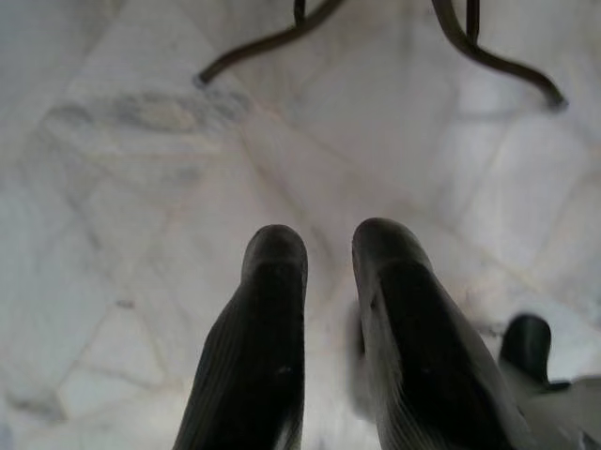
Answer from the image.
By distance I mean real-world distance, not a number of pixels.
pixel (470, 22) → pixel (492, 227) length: 328 mm.
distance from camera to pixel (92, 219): 701 mm.
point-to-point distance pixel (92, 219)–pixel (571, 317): 855 mm.
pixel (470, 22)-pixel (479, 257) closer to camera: Pixel (470, 22).
